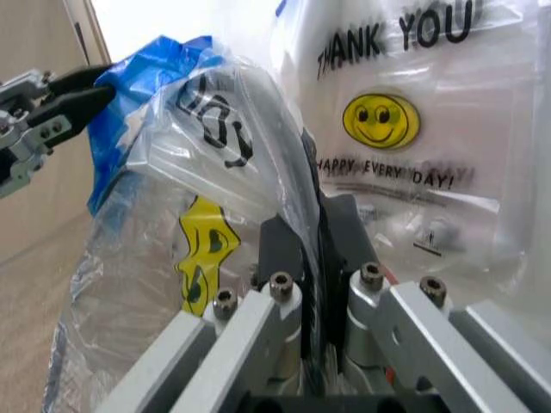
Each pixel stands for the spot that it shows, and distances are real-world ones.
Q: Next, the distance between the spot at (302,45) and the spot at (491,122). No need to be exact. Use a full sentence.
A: Taking depth into account, the spot at (302,45) and the spot at (491,122) are 224 millimeters apart.
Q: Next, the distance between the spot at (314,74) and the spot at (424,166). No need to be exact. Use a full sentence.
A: Taking depth into account, the spot at (314,74) and the spot at (424,166) are 174 millimeters apart.
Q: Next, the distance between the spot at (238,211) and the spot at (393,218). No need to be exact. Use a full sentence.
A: Taking depth into account, the spot at (238,211) and the spot at (393,218) are 338 millimeters apart.
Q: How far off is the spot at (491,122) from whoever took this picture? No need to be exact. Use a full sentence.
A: The range from the camera to the spot at (491,122) is 298 millimeters.
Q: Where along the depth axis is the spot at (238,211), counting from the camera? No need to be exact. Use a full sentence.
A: The depth at the spot at (238,211) is 154 millimeters.
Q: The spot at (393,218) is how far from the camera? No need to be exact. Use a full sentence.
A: Looking through the camera, the spot at (393,218) is about 424 millimeters away.
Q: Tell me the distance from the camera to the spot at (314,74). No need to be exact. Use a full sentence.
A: In camera coordinates, the spot at (314,74) has a depth of 392 millimeters.
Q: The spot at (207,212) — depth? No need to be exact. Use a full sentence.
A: From the lens, the spot at (207,212) is about 167 millimeters away.
